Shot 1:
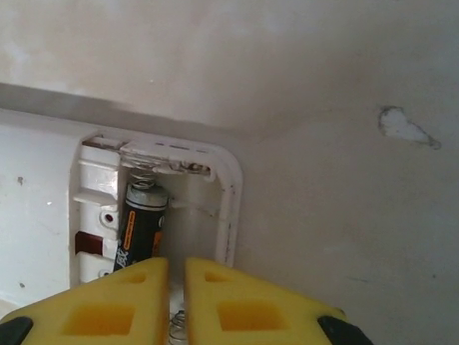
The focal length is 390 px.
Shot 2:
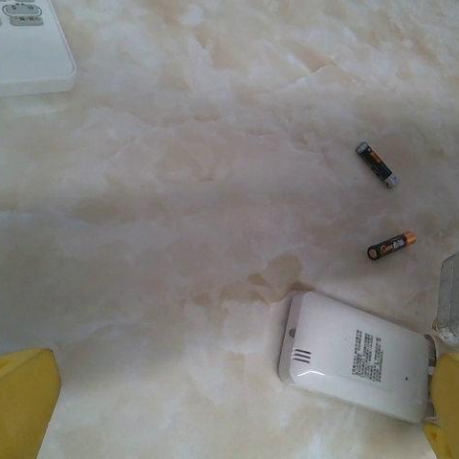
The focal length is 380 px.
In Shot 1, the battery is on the left.
